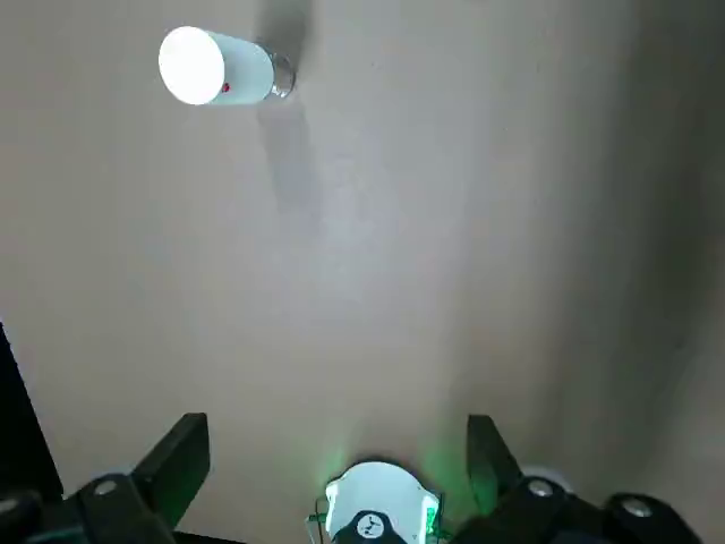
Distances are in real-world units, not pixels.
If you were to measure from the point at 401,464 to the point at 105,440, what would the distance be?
1.800 feet

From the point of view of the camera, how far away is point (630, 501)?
9.2 centimetres

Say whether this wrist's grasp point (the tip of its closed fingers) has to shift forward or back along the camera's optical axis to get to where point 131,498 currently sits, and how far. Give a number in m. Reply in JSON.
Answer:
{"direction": "back", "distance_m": 0.064}

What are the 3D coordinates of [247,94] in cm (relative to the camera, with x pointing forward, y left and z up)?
(41.5, 11.1, 17.4)

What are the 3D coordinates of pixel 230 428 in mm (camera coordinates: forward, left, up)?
(743, 227, -256)

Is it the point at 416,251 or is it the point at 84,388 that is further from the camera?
the point at 84,388

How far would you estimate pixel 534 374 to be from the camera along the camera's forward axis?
0.61 meters

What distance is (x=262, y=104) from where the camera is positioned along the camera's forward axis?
0.54 m

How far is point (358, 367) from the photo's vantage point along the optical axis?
2.144ft

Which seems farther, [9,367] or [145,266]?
[9,367]

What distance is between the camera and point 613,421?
2.012 ft

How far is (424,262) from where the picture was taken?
0.58 m

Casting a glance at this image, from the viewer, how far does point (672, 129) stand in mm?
473

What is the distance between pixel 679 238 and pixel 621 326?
0.416 feet

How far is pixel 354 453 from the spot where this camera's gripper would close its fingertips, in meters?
0.61

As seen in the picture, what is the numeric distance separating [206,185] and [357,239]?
0.22m

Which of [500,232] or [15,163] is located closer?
[500,232]

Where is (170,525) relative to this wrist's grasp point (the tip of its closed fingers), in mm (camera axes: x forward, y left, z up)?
(-43, 42, -13)

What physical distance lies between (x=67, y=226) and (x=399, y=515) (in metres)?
0.66

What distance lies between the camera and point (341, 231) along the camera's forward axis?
581 millimetres

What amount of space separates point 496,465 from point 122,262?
679mm

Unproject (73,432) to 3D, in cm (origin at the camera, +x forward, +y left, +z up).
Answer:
(81.5, 54.5, -28.8)

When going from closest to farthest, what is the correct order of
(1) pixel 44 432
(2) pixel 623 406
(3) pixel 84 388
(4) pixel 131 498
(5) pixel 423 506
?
(4) pixel 131 498 → (2) pixel 623 406 → (5) pixel 423 506 → (3) pixel 84 388 → (1) pixel 44 432

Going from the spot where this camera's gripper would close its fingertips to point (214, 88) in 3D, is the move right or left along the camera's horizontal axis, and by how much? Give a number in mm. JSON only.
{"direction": "left", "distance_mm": 116}

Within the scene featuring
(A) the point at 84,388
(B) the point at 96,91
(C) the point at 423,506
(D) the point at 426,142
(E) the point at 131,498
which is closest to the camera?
(E) the point at 131,498

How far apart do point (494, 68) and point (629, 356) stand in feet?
1.33

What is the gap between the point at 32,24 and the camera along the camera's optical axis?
548mm
